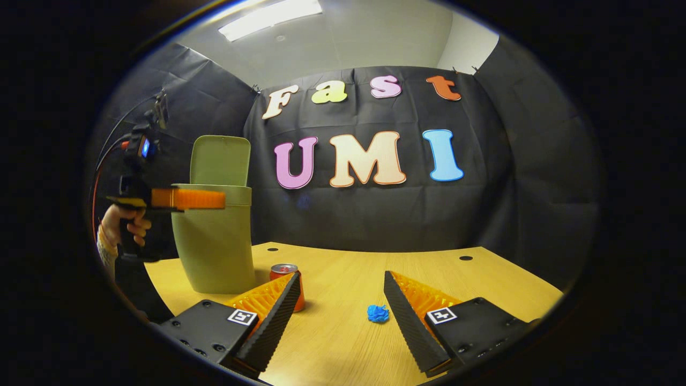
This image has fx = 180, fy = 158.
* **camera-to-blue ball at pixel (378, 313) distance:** 23.5 cm
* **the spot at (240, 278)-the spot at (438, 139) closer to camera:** the spot at (240, 278)
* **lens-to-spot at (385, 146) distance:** 74.8 cm
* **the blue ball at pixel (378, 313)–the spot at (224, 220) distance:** 36.3 cm
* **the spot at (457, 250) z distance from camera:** 61.9 cm
